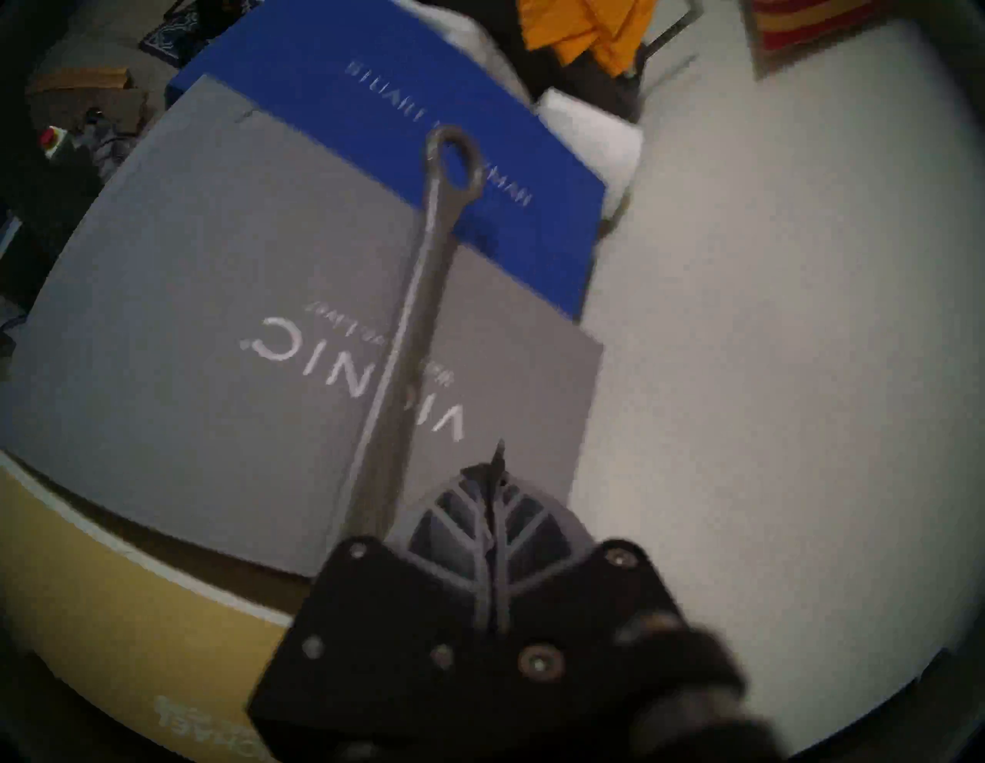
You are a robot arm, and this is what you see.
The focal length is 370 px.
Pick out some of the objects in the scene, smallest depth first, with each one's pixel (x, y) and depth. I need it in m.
1. gray shoe box: [200, 362]; 0.133 m
2. metal wrench: [383, 389]; 0.158 m
3. orange cloth: [613, 30]; 0.313 m
4. white paper roll: [610, 145]; 0.339 m

